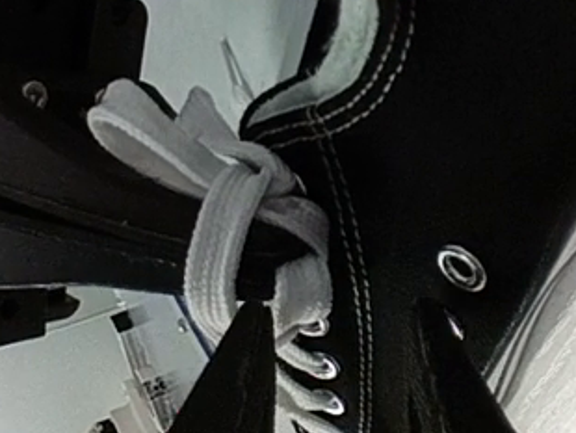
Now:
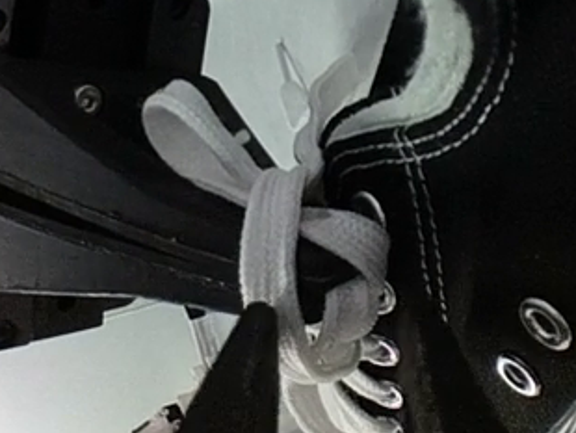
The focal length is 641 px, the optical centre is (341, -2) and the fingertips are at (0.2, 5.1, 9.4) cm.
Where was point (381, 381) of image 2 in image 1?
[314, 353]
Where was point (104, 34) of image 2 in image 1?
[43, 32]
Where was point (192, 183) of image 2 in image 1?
[139, 172]
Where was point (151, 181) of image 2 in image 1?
[102, 166]
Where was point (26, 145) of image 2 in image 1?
out of view
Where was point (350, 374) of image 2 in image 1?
[284, 346]
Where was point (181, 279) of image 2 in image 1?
[133, 263]
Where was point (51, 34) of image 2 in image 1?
out of view
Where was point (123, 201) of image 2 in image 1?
[75, 187]
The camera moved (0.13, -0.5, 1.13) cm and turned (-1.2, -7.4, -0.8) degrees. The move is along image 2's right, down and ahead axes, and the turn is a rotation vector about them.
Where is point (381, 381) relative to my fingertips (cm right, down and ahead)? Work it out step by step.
Match in image 1: (314, 353)
Lens distortion: too large to triangulate
Estimated depth ≈ 11.7 cm
Right of the camera ≈ 0.8 cm
Down from the camera ≈ 8.0 cm
From the fingertips = (right, down, depth) - fingertips = (0.8, 8.0, 11.7) - (0.2, 5.1, 9.4) = (0.6, 2.9, 2.3) cm
Between the fingers? no
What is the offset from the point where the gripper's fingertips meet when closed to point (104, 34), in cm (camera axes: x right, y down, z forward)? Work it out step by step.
Match in image 1: (43, 32)
Lens distortion: too large to triangulate
Estimated depth ≈ 15.3 cm
Right of the camera ≈ -5.9 cm
Down from the camera ≈ 0.9 cm
From the fingertips = (right, down, depth) - fingertips = (-5.9, 0.9, 15.3) - (0.2, 5.1, 9.4) = (-6.1, -4.2, 5.9) cm
Between the fingers? no
